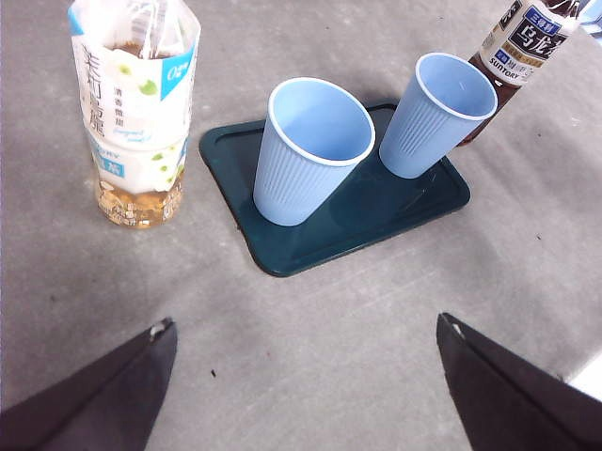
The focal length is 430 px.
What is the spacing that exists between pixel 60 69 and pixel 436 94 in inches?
14.34

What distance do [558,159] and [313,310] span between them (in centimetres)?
44.1

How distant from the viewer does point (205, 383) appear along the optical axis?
0.30 metres

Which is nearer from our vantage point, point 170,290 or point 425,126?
point 170,290

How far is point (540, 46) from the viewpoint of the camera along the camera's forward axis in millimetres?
408

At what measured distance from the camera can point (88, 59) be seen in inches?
8.34

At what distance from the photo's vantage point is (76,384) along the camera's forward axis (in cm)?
8.5

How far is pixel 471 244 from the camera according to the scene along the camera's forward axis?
456mm

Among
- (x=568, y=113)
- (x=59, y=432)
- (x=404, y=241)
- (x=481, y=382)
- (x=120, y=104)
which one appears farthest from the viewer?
(x=568, y=113)

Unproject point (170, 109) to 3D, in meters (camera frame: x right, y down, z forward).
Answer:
(-0.078, -0.067, 0.244)

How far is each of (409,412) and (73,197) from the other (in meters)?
0.32

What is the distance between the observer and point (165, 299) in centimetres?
32.3

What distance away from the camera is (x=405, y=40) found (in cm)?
61.4

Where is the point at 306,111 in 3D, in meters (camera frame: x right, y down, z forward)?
(-0.002, -0.094, 0.349)

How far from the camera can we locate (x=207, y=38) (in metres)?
0.48

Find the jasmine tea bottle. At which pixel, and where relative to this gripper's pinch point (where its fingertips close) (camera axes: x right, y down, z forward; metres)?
[136, 104], offset (-0.093, -0.095, 0.107)

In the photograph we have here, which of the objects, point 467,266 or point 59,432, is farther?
point 467,266

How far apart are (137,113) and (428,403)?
0.30 metres
